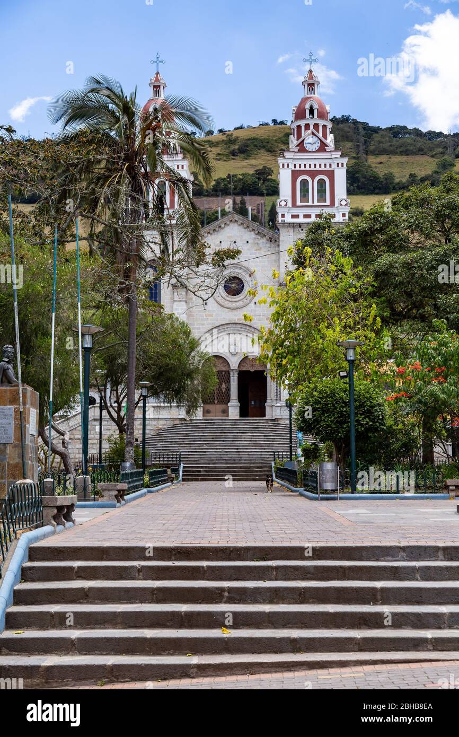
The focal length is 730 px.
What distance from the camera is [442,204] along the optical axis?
86.3 feet

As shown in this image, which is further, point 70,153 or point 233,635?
point 70,153

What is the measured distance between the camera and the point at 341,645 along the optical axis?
614 centimetres

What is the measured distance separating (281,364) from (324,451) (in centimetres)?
292

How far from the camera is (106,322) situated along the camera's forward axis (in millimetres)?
27125

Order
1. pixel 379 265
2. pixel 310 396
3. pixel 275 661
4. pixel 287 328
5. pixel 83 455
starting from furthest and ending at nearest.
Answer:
pixel 379 265, pixel 287 328, pixel 310 396, pixel 83 455, pixel 275 661

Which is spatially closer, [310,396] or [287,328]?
[310,396]

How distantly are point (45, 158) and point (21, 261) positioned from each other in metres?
2.69

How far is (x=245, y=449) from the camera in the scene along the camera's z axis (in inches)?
1226

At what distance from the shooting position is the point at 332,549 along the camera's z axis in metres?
7.40

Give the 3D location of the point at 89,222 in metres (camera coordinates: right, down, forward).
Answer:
(-4.08, -4.23, 21.36)

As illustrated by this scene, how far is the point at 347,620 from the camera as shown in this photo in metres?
6.45

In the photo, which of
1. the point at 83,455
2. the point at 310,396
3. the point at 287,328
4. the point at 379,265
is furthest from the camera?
the point at 379,265

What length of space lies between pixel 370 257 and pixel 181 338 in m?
9.09

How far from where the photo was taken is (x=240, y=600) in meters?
6.78

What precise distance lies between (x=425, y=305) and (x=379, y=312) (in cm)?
201

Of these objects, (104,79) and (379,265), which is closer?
(104,79)

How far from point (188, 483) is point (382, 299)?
30.9 feet

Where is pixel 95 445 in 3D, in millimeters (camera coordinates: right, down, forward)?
(-6555, 3736, 35812)

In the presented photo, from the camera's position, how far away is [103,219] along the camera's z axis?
20.0 m

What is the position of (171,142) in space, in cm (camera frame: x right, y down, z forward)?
(-162, -629, 2044)
